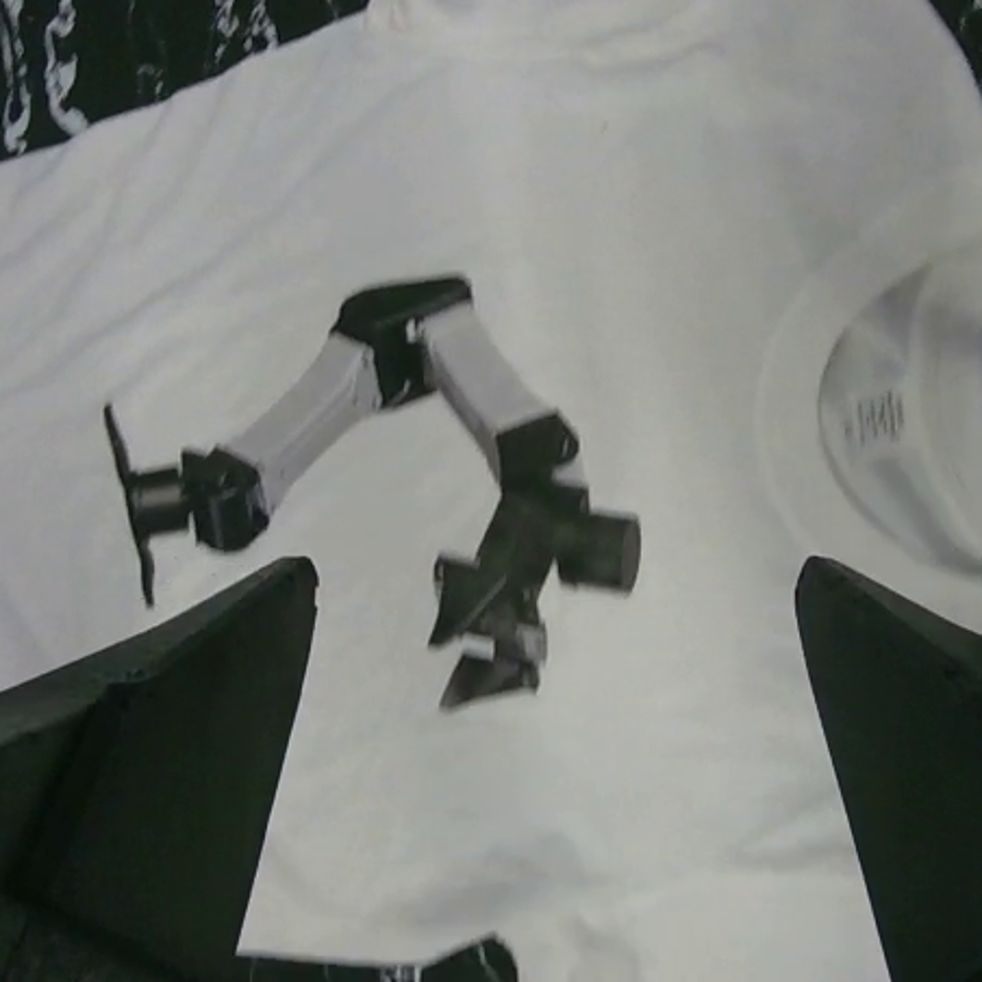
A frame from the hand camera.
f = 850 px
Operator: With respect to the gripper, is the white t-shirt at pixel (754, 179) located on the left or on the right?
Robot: Right.
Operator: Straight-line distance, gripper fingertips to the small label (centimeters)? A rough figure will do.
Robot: Approximately 24cm.
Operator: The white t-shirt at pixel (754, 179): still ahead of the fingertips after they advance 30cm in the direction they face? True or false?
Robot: False.
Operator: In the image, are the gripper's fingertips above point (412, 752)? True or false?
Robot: True.
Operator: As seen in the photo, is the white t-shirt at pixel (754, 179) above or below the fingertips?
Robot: Above.
